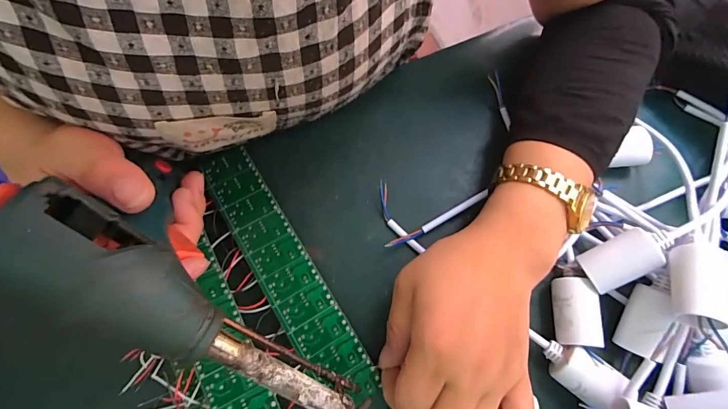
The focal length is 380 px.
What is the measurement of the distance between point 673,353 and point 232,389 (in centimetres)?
27.0

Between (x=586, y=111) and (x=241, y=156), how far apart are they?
0.793 feet

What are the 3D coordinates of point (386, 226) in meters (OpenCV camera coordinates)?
(0.017, 0.016, 0.287)

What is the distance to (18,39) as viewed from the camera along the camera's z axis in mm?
157

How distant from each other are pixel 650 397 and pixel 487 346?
12.1 cm

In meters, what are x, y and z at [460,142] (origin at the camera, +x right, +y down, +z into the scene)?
(0.080, -0.051, 0.314)

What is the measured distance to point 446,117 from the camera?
0.322 m

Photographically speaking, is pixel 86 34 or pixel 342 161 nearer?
pixel 86 34

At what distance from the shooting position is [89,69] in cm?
16.8

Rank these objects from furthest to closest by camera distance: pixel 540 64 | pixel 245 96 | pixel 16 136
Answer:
pixel 540 64 > pixel 16 136 > pixel 245 96

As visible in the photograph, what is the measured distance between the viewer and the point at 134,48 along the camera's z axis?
16.5 cm

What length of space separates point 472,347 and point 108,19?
0.222 meters

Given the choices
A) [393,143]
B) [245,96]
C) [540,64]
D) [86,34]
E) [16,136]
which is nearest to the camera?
[86,34]

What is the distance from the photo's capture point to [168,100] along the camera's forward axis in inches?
7.29

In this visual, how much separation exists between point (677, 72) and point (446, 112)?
194 mm

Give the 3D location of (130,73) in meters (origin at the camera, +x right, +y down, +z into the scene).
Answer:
(-0.104, -0.059, 0.173)

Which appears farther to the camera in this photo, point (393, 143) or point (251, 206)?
point (393, 143)

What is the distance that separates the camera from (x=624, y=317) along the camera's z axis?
0.248 m

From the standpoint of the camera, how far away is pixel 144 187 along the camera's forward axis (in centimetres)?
17.2

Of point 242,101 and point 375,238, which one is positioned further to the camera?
point 375,238

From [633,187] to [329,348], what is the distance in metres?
0.261

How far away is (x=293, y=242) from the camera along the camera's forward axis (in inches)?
10.76

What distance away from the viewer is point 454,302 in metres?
0.204
